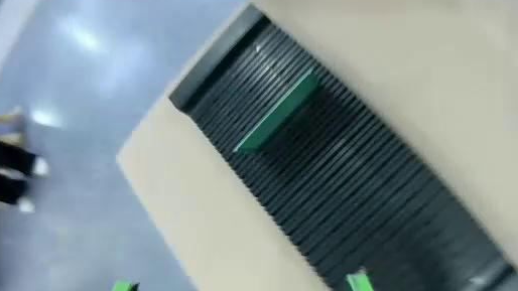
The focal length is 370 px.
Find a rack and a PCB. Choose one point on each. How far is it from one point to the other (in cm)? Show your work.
Rack: at (356, 194), depth ≈ 39.3 cm
PCB: at (277, 114), depth ≈ 41.7 cm
Gap across the image ≈ 12.6 cm
Depth gap = 41.7 − 39.3 = 2.4 cm
Total distance = √(gap across the image² + depth gap²) = √(12.6² + 2.4²) = 12.8 cm
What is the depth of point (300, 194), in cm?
42.4
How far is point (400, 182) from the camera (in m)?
0.371
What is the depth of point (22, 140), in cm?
242.8
